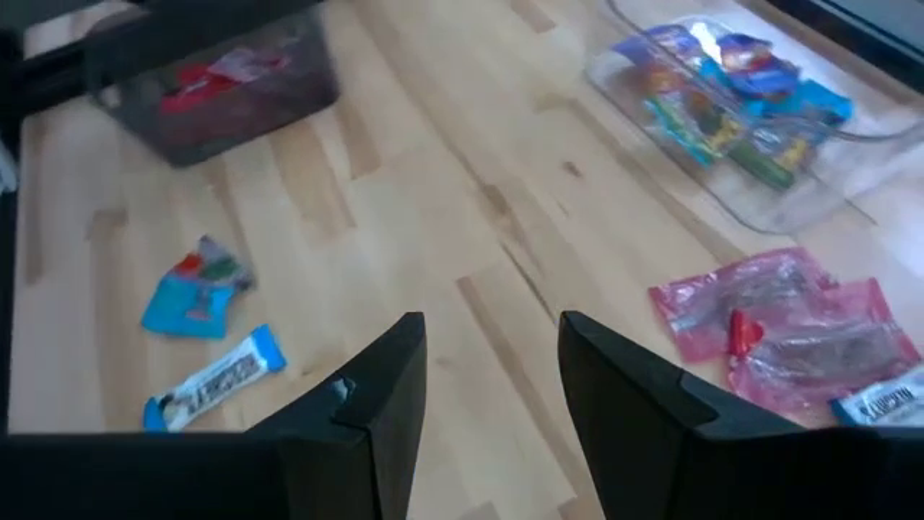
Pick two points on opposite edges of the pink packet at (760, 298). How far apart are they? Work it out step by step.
Physical span ≈ 11.4 cm
Opposite edges: (669, 327), (831, 276)
Span in the image = √((831 − 669)² + (327 − 276)²) = 170 px
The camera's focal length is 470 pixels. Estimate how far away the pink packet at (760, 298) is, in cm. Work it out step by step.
Distance = focal length × physical span / span in the image = 470 × 11.4 / 170 = 31.5 cm
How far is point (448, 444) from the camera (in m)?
0.281
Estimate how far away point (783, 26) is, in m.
0.430
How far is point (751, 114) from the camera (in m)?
0.359
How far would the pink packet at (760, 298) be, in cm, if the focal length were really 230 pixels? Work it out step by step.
Distance = focal length × physical span / span in the image = 230 × 11.4 / 170 = 15.4 cm
